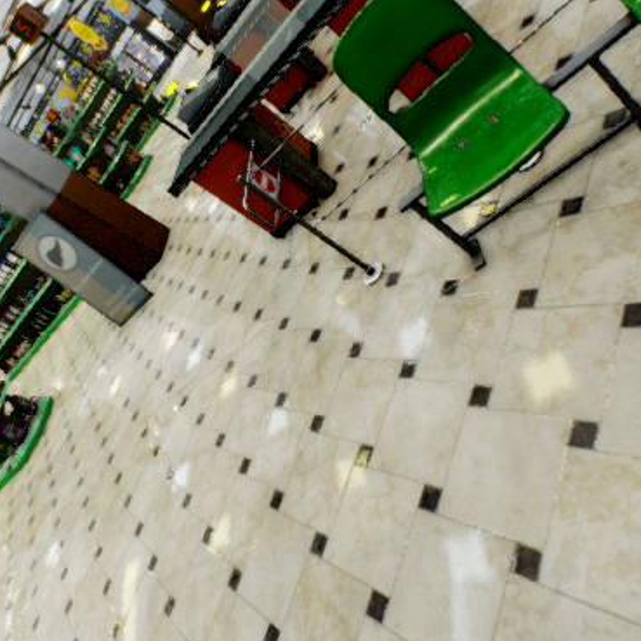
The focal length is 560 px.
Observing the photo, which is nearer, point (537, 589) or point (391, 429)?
point (537, 589)

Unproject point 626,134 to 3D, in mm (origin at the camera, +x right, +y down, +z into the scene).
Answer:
(1235, -775, 2392)

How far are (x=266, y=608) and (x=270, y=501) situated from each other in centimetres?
51

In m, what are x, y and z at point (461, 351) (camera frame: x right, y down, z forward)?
(0.59, 0.12, 2.51)

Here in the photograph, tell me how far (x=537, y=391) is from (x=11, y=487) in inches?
308

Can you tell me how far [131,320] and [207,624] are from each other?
4765mm

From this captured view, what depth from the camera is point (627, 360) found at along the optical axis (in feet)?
6.41

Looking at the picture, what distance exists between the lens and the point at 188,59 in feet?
59.3

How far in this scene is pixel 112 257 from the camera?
7.31 metres

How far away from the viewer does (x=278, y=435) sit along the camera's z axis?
10.6 feet

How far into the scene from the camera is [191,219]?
7126 millimetres

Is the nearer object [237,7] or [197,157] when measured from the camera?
[197,157]

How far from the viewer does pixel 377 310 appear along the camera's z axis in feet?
10.2

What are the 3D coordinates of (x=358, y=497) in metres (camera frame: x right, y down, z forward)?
(0.15, 0.77, 2.55)

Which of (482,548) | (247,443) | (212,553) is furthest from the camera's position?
(247,443)

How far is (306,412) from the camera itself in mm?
3146

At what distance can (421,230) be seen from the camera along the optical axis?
3147mm

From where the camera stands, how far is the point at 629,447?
1829 millimetres

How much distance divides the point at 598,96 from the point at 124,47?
2437 cm

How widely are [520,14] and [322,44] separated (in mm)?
3524

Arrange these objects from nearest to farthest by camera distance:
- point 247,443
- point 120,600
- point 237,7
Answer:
point 247,443 < point 120,600 < point 237,7

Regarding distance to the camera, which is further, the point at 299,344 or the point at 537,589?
the point at 299,344

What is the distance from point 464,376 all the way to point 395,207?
140cm
